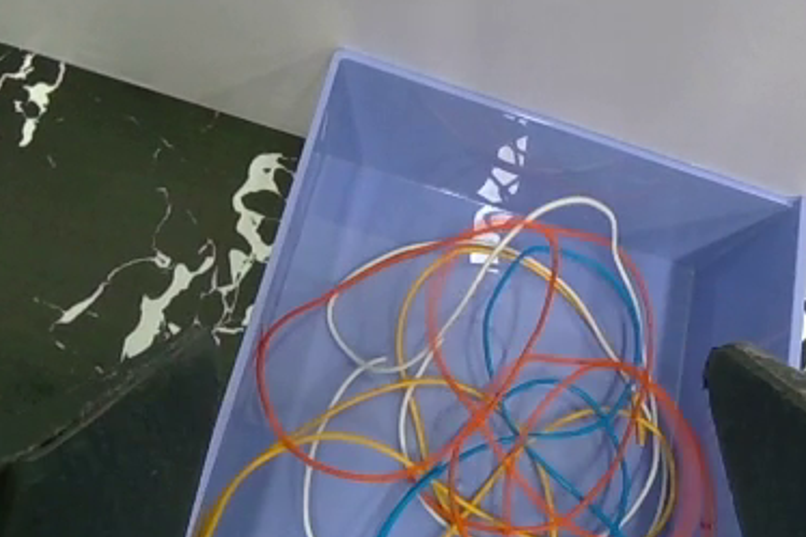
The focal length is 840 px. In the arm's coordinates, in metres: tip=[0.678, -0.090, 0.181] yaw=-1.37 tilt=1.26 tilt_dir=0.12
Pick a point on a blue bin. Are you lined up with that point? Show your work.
Blue bin: at (417, 158)
Where the gripper would land, going straight down: (358, 471)
Offset right in the image ≈ 0.011 m
Offset up in the image ≈ 0.111 m
Image right, in the arm's axes = (cos(yaw), sin(yaw)) = (cos(-1.37), sin(-1.37)) = (0.199, -0.980)
Image up, in the arm's axes = (-sin(yaw), cos(yaw)) = (0.980, 0.199)
Move = offset right * image right + offset up * image up = 0.011 * (0.199, -0.980) + 0.111 * (0.980, 0.199) = (0.111, 0.011) m
Target = tip + move = (0.678, -0.090) + (0.111, 0.011) = (0.789, -0.079) m
Length of the move = sqrt(0.111^2 + 0.011^2) = 0.112 m
Lined up (within 0.02 m)? 0.112 >= 0.02, so no
